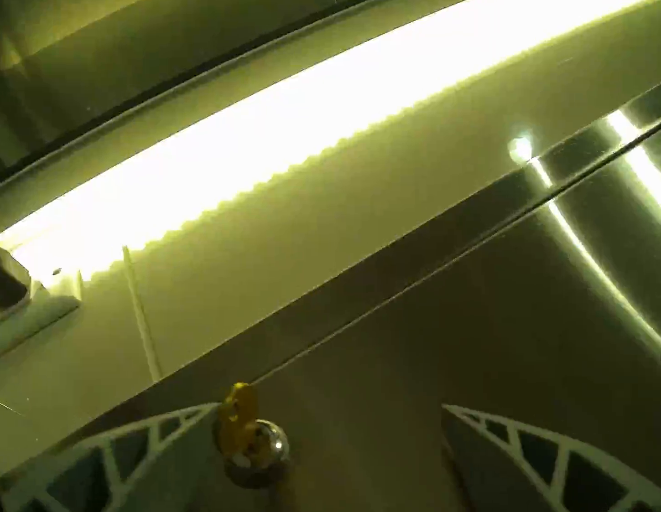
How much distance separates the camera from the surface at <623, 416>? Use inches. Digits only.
4.5
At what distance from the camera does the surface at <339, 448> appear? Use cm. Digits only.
13.0
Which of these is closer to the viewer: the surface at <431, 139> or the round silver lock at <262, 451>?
round silver lock at <262, 451>
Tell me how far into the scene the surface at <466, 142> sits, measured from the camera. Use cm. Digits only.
24.2
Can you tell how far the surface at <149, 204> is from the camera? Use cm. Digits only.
29.3
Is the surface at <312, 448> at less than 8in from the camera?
Yes.
